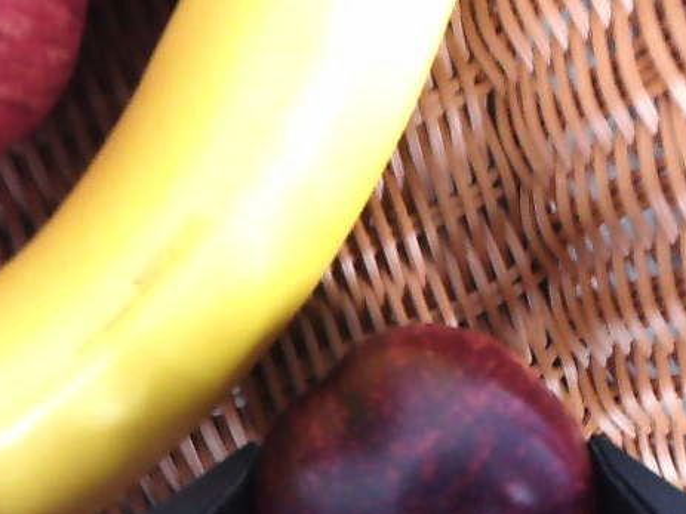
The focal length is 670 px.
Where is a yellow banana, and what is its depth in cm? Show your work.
Location: (208, 237)
Edges: (83, 178), (286, 319)
Size in pixels = √((286 − 83)² + (319 − 178)²) = 247 px
Physical size ≈ 4.0 cm
Depth = focal length × physical size / size in pixels = 670 × 4.0 / 247 = 10.9 cm
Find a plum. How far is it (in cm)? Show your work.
Location: (423, 489)
Edges: (255, 488), (593, 488)
Size in pixels = 593 − 255 = 338 px
Physical size ≈ 5.2 cm
Depth = focal length × physical size / size in pixels = 670 × 5.2 / 338 = 10.3 cm
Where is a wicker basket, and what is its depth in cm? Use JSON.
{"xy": [652, 237], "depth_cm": 12.9}
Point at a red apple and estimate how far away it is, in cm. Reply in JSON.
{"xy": [0, 45], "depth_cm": 9.7}
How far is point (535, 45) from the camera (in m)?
0.135
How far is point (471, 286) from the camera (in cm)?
16.1
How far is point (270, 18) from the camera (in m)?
0.100
